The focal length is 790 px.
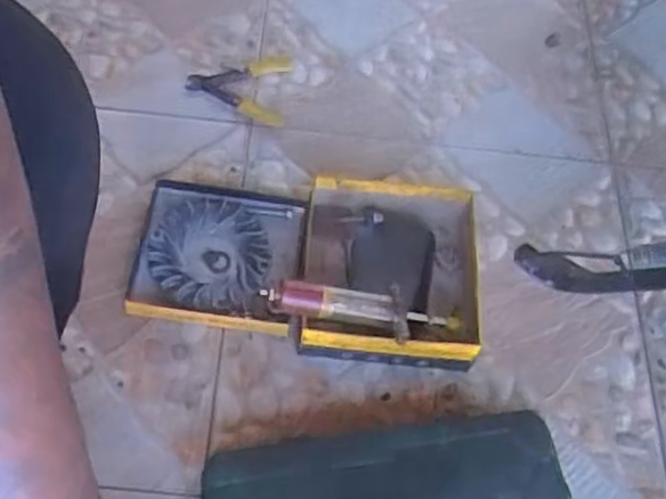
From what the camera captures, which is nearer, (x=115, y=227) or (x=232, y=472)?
(x=232, y=472)

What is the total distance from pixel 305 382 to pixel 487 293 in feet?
0.676

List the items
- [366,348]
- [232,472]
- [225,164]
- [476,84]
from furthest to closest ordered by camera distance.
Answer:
[476,84], [225,164], [366,348], [232,472]

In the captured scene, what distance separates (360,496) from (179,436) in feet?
0.562

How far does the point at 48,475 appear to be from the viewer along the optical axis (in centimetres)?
23.4

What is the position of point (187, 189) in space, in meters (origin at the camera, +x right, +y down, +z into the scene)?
(-0.145, -0.060, 0.779)

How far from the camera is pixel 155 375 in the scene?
71.6cm

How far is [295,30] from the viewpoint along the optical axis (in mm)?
927

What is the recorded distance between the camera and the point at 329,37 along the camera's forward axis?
0.937 metres

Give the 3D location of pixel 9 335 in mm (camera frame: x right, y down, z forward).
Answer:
(-97, 26, 233)

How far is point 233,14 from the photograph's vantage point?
92.2 cm

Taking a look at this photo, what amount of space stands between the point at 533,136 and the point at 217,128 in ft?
1.134

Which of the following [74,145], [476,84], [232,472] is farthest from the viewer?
[476,84]

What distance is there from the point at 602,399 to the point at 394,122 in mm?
355

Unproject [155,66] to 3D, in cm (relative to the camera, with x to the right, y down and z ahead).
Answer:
(-19.7, -20.4, 87.1)

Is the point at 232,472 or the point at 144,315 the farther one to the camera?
the point at 144,315

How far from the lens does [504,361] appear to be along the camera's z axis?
0.741 m

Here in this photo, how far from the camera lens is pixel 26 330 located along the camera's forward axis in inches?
9.46

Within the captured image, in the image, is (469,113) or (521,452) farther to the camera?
(469,113)

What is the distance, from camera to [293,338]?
0.696 m

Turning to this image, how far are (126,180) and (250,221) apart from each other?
0.460ft

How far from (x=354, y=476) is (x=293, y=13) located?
561mm

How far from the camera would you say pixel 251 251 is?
74.7cm
